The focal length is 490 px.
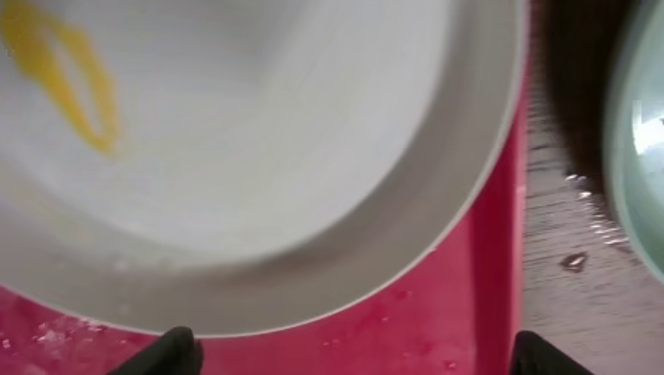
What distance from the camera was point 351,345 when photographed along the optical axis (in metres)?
0.206

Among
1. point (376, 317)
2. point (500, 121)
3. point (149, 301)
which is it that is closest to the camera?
point (500, 121)

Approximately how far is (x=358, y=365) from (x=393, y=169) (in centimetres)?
9.8

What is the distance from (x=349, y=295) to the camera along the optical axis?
6.88 inches

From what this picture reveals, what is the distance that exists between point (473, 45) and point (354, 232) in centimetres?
7.7

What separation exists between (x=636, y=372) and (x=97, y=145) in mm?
243

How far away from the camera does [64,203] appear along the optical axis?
16.8 cm

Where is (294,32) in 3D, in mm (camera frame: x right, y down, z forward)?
(-11, -45, 139)

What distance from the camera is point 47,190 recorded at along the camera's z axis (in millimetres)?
166

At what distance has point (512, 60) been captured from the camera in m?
0.126

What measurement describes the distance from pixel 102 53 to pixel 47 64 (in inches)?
0.70

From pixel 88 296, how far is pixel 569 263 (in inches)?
7.00

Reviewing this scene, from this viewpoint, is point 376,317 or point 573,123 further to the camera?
point 376,317

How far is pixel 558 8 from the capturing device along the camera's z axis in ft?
0.451

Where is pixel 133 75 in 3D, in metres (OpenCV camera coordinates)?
(-0.059, -0.033, 0.146)

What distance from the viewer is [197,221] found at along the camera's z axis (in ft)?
0.566

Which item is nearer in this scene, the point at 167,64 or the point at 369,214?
the point at 167,64

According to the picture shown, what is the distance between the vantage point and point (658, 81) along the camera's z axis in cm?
14.1

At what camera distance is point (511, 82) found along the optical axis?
128 mm

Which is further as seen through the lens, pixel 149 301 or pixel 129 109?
pixel 149 301

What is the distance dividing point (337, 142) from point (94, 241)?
0.309ft

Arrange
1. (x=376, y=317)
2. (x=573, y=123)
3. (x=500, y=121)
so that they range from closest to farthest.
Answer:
(x=500, y=121), (x=573, y=123), (x=376, y=317)

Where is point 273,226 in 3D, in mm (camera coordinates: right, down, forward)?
(-21, 14, 174)
